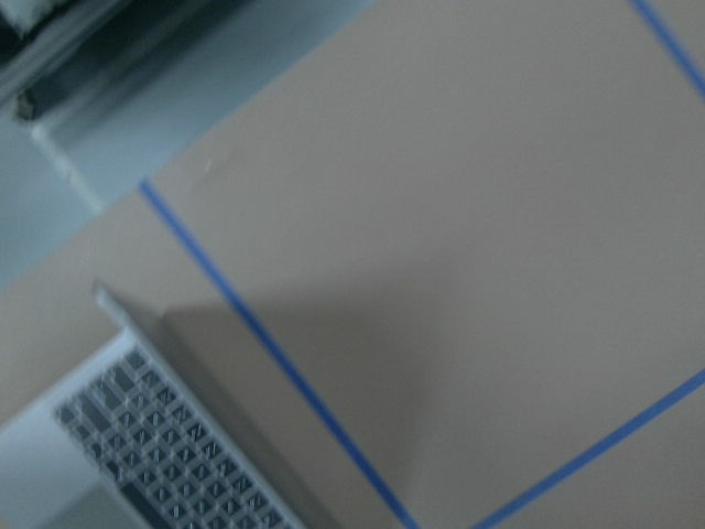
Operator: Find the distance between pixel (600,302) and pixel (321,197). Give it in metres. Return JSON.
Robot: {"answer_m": 0.236}
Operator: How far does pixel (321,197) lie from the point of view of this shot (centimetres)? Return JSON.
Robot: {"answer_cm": 40.2}
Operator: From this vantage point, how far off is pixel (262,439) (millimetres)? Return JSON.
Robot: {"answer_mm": 419}
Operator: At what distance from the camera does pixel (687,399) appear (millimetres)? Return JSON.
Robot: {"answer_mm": 409}
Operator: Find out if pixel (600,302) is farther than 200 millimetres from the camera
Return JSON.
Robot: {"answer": true}
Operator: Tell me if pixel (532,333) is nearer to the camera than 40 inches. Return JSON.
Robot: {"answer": true}
